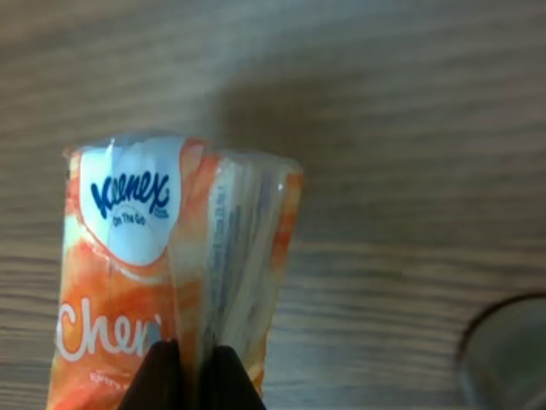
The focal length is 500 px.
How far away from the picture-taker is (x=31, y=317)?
0.250 metres

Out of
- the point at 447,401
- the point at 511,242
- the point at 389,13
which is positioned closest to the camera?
the point at 389,13

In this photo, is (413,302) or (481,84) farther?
(413,302)

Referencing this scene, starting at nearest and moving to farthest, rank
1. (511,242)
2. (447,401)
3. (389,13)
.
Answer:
1. (389,13)
2. (511,242)
3. (447,401)

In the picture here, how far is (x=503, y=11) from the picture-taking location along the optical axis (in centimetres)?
19.9

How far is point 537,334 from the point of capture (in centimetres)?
20.7

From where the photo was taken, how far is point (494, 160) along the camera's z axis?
215mm

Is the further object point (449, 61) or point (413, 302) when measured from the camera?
point (413, 302)

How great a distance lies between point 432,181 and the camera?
8.62 inches

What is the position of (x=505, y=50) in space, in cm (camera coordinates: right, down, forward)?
(8.7, -5.9, 20.3)

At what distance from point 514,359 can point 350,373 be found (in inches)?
2.86

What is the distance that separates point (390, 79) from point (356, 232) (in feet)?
0.216

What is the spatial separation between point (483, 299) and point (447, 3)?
124 mm

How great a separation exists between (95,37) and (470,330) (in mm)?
210

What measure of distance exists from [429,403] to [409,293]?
2.23 inches

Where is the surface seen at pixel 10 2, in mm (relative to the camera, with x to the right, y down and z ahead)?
(-116, -90, 205)

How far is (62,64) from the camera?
21.2 cm

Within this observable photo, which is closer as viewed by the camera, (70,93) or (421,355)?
(70,93)

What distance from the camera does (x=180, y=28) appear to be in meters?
0.205

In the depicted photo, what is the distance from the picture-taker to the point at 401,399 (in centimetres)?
24.9

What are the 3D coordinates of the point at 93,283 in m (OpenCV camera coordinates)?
(-0.038, 0.017, 0.102)

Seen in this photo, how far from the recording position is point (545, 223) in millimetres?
221

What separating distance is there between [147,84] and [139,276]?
0.137 metres
